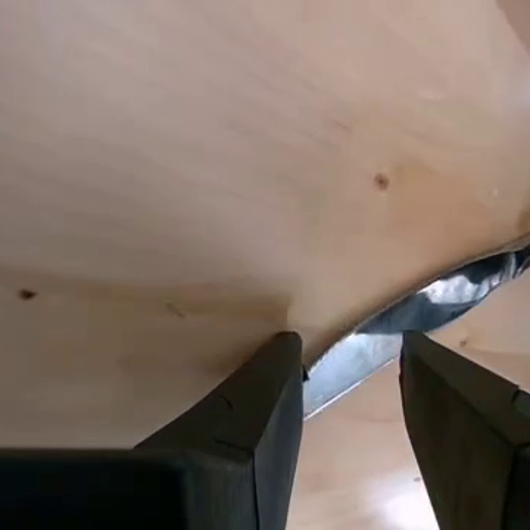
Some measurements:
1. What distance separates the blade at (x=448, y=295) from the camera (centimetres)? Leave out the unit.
15
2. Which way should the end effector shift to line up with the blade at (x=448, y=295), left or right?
right
